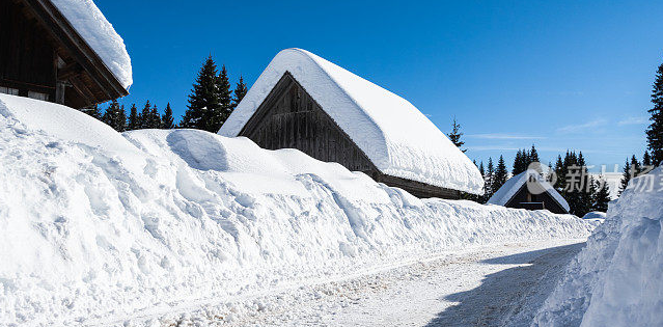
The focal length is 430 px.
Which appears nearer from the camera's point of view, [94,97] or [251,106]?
[94,97]

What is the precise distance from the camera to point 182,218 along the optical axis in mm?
6576

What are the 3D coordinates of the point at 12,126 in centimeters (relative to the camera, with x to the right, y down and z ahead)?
(-456, -53, 633)

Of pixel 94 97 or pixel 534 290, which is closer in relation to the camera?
pixel 534 290

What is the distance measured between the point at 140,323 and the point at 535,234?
18292 mm

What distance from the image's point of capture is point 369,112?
18.7 metres

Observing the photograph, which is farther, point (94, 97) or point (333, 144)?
point (333, 144)

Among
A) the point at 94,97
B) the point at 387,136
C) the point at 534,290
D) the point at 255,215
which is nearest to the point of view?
the point at 534,290

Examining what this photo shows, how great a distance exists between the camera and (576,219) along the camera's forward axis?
970 inches

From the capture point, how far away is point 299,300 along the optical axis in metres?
5.30

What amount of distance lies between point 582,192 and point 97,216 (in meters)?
56.5

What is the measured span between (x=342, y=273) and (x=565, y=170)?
65443 millimetres

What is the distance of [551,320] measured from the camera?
10.3 feet

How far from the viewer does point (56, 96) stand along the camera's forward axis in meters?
10.7

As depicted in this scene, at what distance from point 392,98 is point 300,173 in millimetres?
16386

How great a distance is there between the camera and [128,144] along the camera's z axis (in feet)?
26.3

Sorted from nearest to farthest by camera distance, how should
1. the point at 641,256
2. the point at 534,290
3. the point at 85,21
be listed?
the point at 641,256, the point at 534,290, the point at 85,21

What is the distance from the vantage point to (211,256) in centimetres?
627

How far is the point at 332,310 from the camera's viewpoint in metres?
4.97

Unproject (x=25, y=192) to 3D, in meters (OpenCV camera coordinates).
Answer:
(-3.48, 0.33, 5.00)

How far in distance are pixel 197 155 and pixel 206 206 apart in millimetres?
4359

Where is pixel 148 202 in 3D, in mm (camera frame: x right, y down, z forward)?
(-2699, 588, 6454)

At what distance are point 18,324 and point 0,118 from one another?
155 inches
